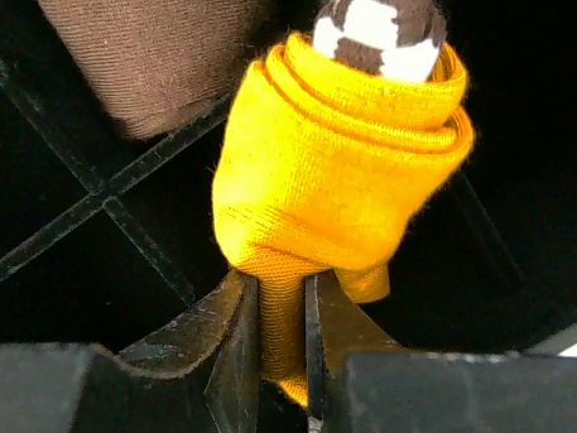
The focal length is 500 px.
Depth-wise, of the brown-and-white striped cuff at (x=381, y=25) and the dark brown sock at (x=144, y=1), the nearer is the brown-and-white striped cuff.
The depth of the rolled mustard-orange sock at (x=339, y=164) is 10 cm.
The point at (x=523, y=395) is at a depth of 3 cm.
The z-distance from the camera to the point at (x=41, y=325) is 17 cm.
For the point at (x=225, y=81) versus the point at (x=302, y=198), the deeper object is the point at (x=225, y=81).
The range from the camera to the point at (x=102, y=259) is 18 cm.
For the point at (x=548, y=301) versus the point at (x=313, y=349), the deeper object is the point at (x=548, y=301).
